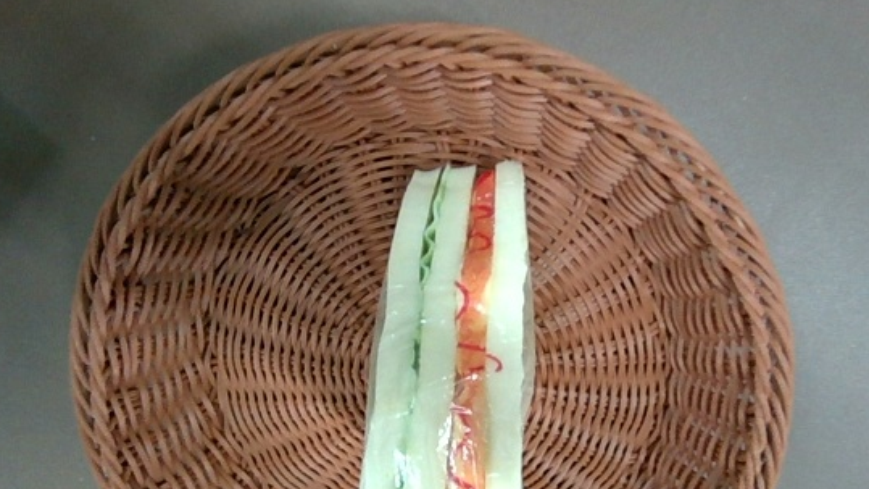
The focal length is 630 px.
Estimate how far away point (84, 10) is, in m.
0.270
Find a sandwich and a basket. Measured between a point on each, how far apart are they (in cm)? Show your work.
Sandwich: at (450, 383), depth ≈ 19.1 cm
Basket: at (212, 302), depth ≈ 27.6 cm
Gap in the image plane ≈ 11.3 cm
Depth gap = 27.6 − 19.1 = 8.5 cm
Distance = √(gap in the image plane² + depth gap²) = √(11.3² + 8.5²) = 14.1 cm
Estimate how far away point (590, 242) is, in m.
0.268
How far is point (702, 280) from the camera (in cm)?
24.9
